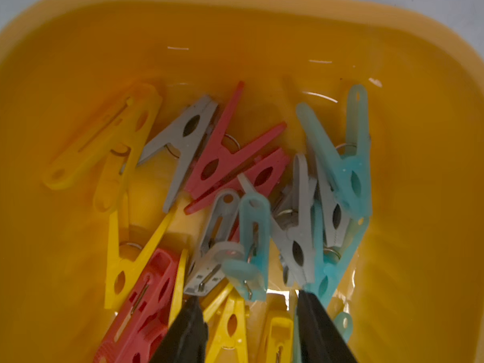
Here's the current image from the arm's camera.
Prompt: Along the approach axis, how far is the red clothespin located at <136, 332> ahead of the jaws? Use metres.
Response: 0.013

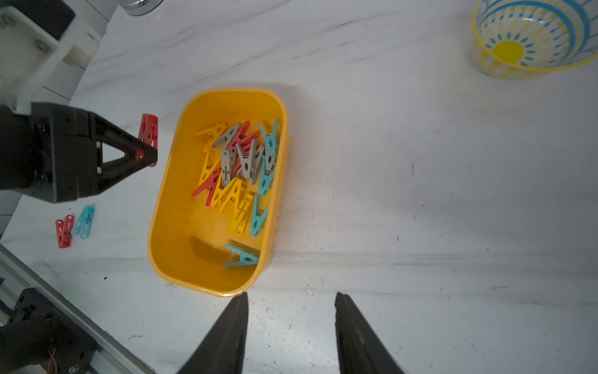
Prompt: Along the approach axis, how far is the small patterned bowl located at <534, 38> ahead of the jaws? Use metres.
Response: 0.261

